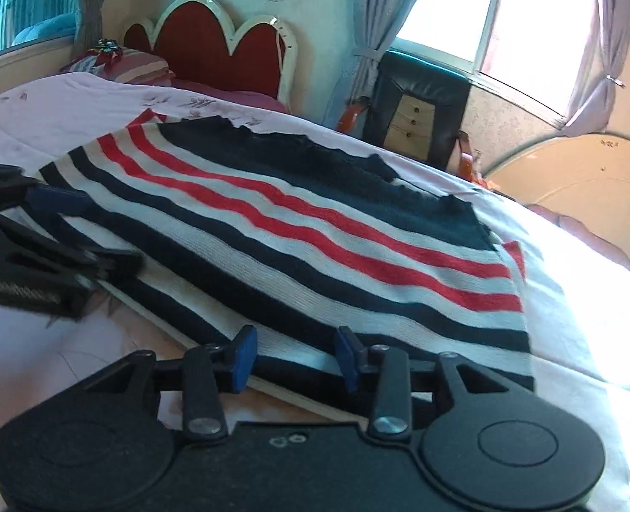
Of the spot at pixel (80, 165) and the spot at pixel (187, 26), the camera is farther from the spot at pixel (187, 26).
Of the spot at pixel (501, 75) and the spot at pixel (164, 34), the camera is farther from the spot at pixel (164, 34).
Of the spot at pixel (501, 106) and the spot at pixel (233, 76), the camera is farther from the spot at pixel (233, 76).
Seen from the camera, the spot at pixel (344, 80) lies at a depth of 1.34 m.
